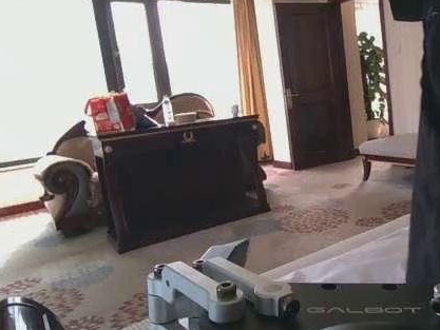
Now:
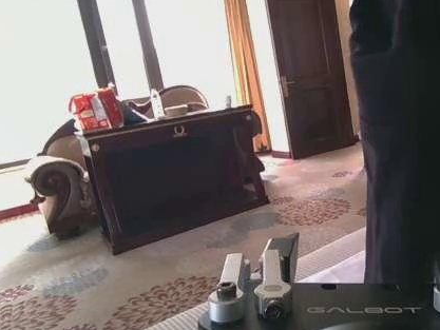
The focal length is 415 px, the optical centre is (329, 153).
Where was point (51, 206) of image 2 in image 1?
[59, 203]
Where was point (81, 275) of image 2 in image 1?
[88, 271]
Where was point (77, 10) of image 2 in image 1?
[93, 16]
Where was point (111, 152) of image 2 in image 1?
[121, 154]
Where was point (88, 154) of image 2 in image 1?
[100, 155]
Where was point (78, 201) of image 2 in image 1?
[85, 201]
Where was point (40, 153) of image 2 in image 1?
[50, 152]
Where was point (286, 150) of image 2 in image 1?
[288, 160]
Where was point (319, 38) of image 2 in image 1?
[324, 53]
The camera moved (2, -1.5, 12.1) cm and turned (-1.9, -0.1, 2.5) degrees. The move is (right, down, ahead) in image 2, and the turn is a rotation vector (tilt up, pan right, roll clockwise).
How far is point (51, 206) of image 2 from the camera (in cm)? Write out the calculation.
In image 1: (59, 203)
Lens distortion: too large to triangulate
Depth ≈ 307.2 cm
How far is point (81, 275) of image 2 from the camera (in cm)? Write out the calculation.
In image 1: (88, 271)
Lens distortion: small
Without the rotation = (88, 271) rotated by (1.9, 0.1, -2.5) degrees = (96, 266)
Shift in x = 96 - 81 = 15 px
Pixels from centre = 96 - 329 = -233 px
Depth = (focal length * move right - pixels from centre * move ahead) / shift = (415 * 2 - (-233) * 12.1) / 15 = (830 - (-2819.3)) / 15 = 3649.3 / 15 = 243.3 cm
